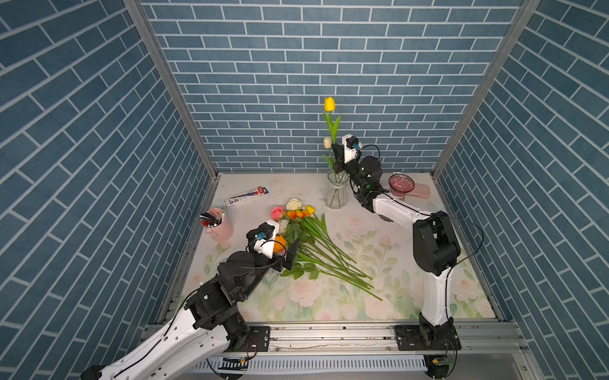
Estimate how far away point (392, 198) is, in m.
0.683
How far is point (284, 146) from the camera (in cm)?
114.4
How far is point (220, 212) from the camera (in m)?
0.952
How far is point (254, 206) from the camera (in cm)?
110.0
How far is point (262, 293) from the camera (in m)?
0.849
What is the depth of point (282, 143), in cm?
113.9
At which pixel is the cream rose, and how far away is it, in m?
(293, 202), 1.054 m
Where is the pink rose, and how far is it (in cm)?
(276, 212), 99.7 cm
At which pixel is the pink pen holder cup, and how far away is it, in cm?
(217, 224), 89.6 cm
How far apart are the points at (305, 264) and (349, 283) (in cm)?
18.3
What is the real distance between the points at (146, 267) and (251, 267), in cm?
52.7
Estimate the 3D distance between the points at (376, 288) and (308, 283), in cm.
25.6
